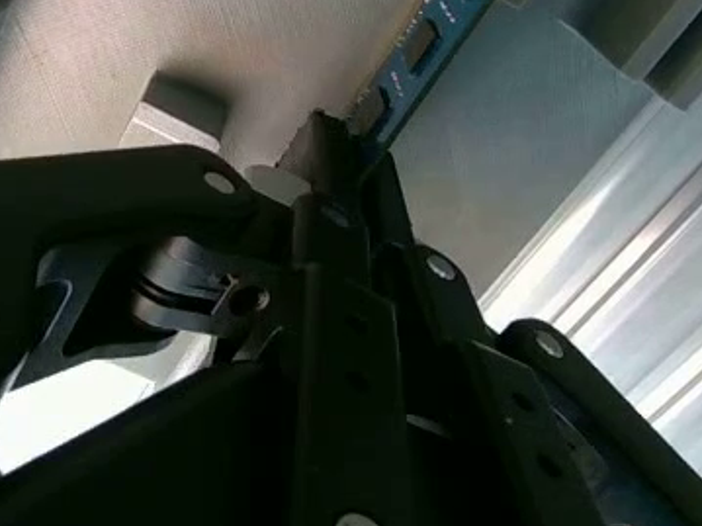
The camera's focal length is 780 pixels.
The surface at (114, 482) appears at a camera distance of 6.8 centimeters.
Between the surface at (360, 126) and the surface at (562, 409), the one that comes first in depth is the surface at (562, 409).
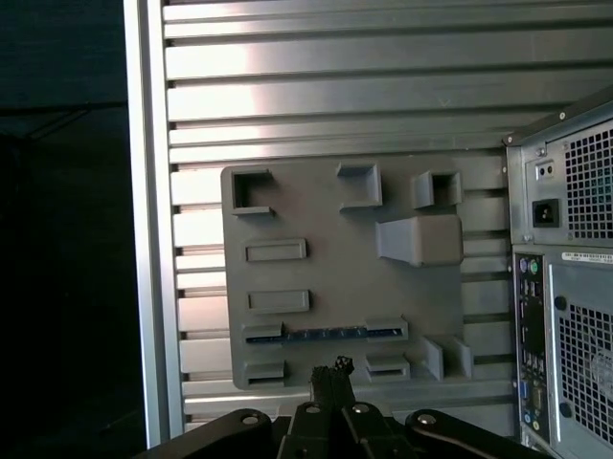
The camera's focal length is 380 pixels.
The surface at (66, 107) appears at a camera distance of 109.2 centimeters.
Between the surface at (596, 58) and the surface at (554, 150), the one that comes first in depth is the surface at (554, 150).
